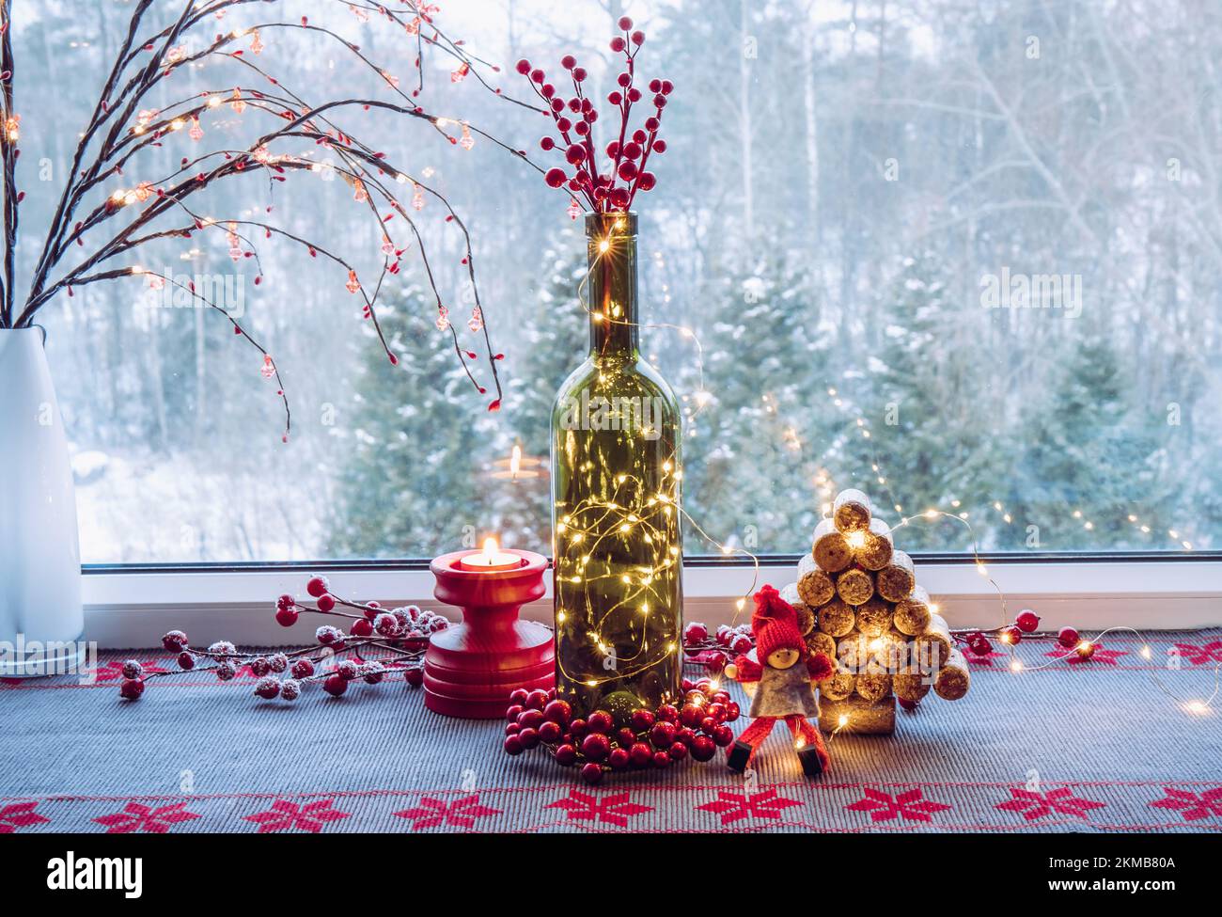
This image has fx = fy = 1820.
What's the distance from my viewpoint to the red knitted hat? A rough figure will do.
Maybe 103 cm.

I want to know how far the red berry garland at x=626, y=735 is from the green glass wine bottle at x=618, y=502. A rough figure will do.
Just about 13 cm.

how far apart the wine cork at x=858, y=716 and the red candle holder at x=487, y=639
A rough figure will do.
My estimate is 23 cm.

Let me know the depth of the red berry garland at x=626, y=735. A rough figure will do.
About 102 cm.

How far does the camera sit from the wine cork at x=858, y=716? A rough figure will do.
107 cm, roughly.

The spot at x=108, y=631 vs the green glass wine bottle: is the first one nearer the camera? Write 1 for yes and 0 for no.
0

